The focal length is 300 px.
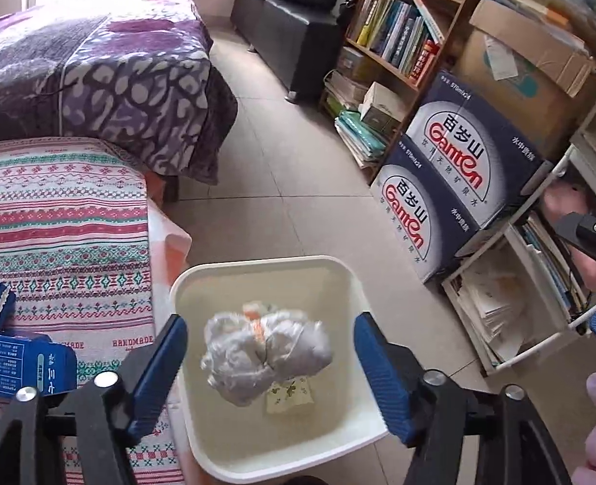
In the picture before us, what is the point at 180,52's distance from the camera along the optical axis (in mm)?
448

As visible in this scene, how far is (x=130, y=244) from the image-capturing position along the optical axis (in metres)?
0.284

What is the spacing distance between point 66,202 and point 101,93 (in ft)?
0.753

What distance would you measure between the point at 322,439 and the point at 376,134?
0.854 m

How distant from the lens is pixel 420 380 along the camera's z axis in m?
0.076

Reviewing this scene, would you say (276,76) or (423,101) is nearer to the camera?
(423,101)

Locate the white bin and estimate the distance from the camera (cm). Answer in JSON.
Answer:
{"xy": [276, 265], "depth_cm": 33.7}

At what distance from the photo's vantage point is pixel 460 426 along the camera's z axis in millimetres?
56

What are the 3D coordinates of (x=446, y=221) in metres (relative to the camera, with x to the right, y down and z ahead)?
(0.374, -0.051, 0.682)

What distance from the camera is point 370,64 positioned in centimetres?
92.5

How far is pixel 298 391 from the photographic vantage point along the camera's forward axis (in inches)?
17.71

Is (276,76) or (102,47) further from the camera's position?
(276,76)

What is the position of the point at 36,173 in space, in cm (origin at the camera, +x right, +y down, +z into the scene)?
(-36.2, -9.9, 28.9)

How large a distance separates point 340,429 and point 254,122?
0.968 meters

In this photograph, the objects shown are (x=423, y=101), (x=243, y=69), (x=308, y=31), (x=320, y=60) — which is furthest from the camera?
(x=243, y=69)

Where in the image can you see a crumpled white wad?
[267,354]

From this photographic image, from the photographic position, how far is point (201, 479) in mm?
182

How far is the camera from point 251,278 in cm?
33.0

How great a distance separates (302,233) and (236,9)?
6.495 ft
